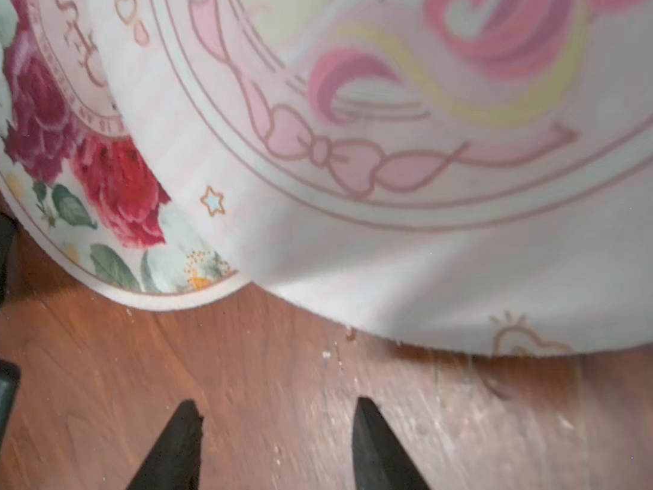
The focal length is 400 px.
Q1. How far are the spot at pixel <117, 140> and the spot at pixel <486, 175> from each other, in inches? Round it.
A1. 4 in

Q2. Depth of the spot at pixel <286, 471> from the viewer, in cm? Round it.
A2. 14 cm

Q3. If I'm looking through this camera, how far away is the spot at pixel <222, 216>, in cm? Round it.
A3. 11 cm

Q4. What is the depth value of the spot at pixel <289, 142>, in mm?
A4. 97 mm

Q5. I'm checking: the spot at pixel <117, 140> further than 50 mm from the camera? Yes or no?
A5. Yes

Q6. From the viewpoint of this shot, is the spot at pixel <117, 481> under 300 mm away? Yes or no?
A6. Yes

